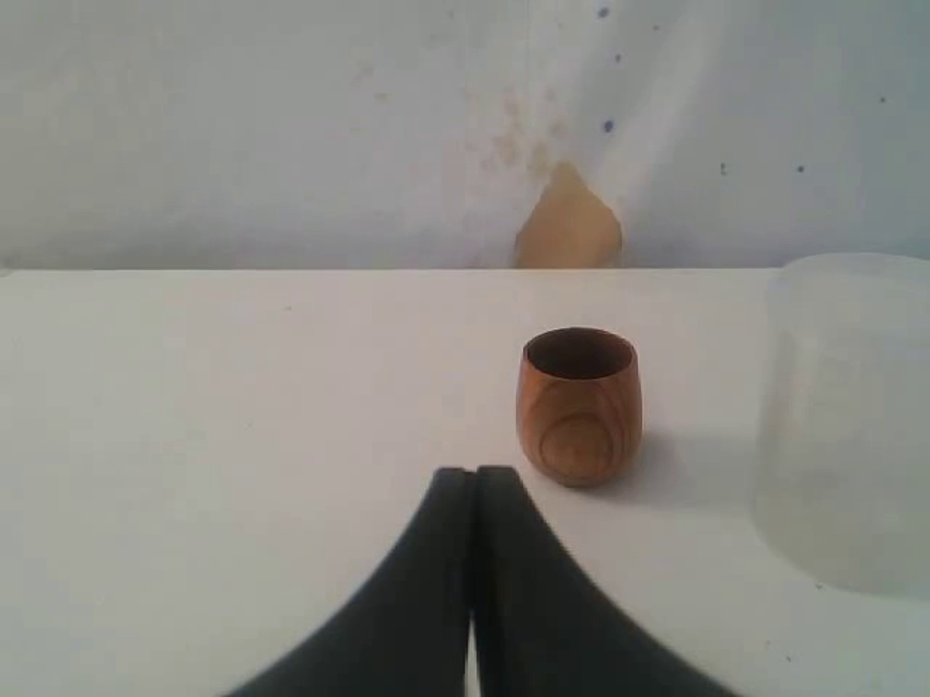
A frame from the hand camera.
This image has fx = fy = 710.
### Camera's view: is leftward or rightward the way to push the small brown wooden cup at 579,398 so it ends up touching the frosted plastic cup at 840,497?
rightward

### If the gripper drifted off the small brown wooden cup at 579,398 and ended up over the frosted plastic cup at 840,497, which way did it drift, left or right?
right

